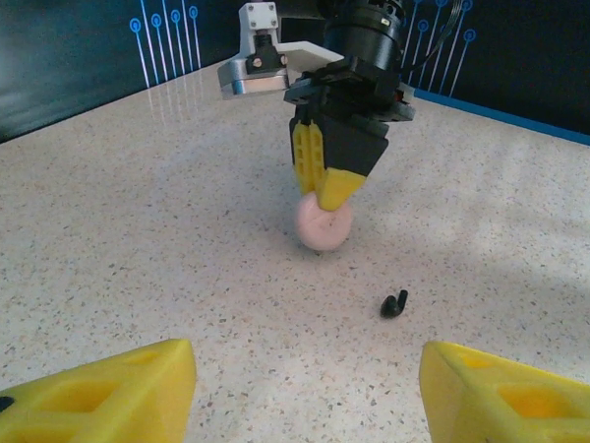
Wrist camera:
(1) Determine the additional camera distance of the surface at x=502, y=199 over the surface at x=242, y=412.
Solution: by 177 millimetres
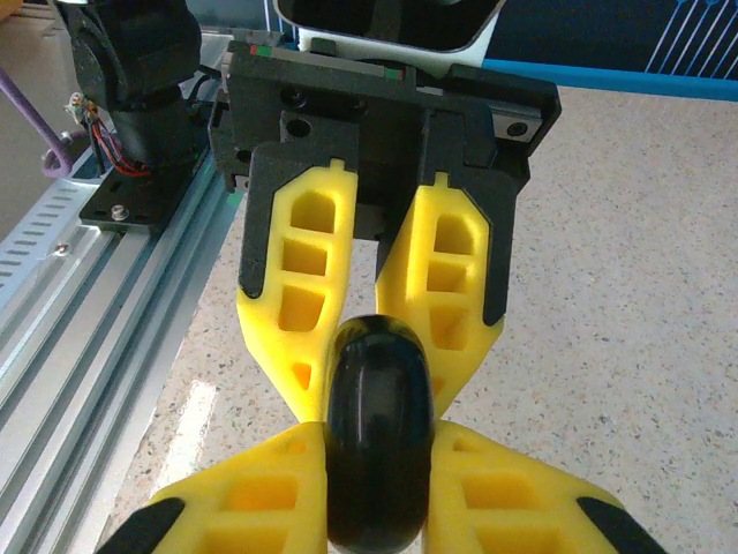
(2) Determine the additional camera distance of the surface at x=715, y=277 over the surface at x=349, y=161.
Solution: by 260 millimetres
